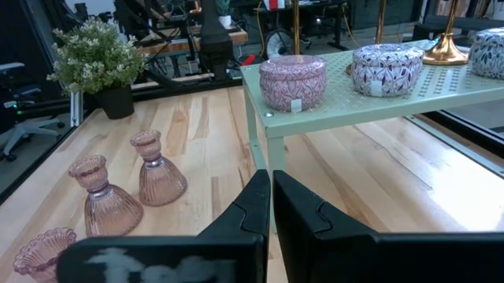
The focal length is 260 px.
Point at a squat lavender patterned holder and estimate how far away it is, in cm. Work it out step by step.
Position in the image: (293, 82)
Opposite edges: (260, 85), (326, 81)
Size in the image = sqrt((326 - 260)^2 + (85 - 81)^2) = 66 px
Real size: about 5.9 cm
Distance = focal length * real size / size in the image = 260 * 5.9 / 66 = 23.2 cm
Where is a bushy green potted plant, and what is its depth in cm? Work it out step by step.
Position in the image: (98, 66)
Opposite edges: (81, 92), (117, 30)
Size in the image = sqrt((117 - 81)^2 + (92 - 30)^2) = 72 px
Real size: about 15.3 cm
Distance = focal length * real size / size in the image = 260 * 15.3 / 72 = 55.2 cm
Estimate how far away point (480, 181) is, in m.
0.320
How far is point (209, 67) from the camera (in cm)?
73.3
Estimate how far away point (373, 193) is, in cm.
32.1
